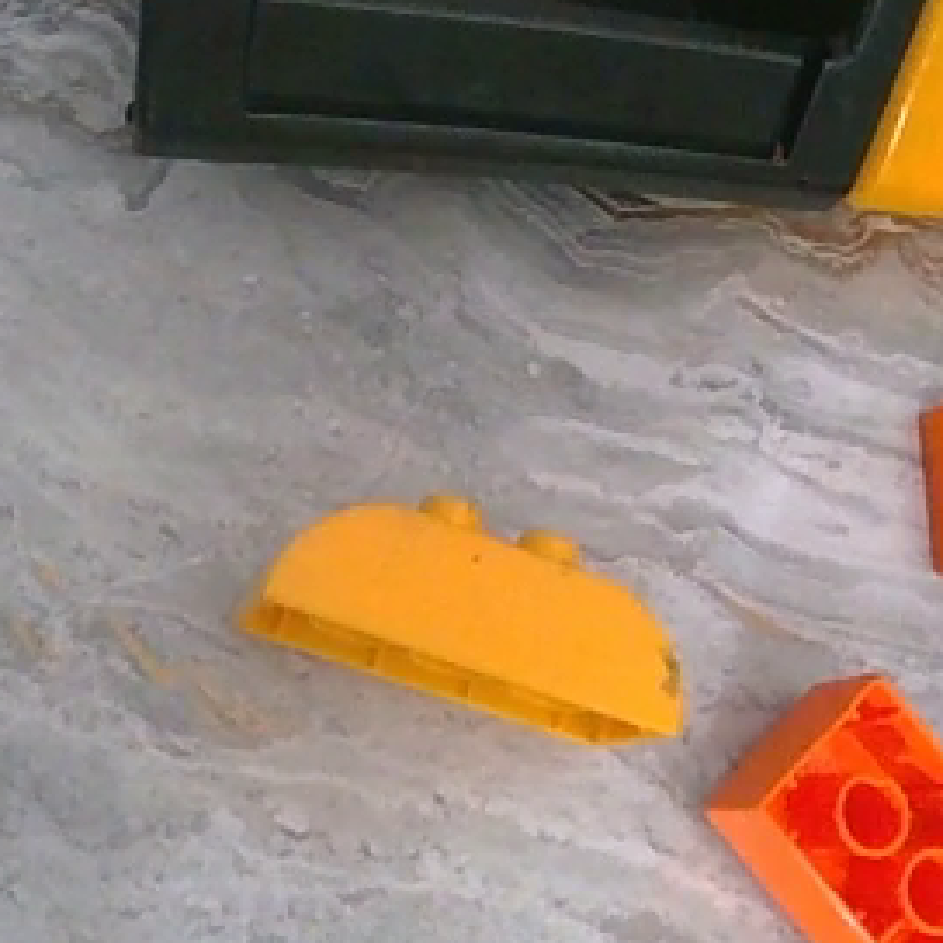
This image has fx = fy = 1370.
With pixel x increasing to the right, is the image centre's x minus the black container at (719, 53)'s x-coordinate negative or positive?
Negative.

If a crop mistakenly cut the part of the black container at (719, 53) out of the photo, which half was removed, left or right?
Right.

